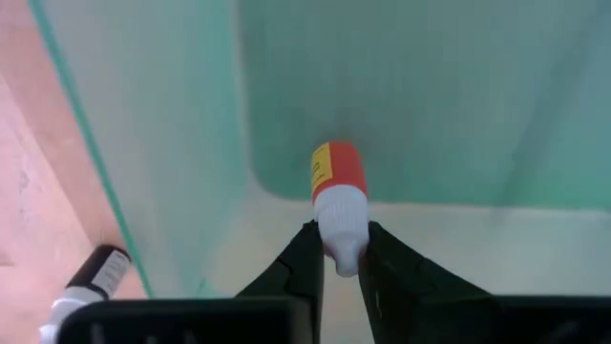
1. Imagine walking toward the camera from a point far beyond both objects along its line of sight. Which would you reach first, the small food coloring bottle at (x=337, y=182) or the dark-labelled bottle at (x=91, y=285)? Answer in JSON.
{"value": "the dark-labelled bottle"}
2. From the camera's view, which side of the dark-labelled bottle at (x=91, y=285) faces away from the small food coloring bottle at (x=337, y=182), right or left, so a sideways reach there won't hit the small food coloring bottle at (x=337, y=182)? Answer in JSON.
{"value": "left"}
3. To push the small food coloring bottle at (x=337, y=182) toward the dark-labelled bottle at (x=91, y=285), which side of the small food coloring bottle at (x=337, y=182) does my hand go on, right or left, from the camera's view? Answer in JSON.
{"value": "right"}
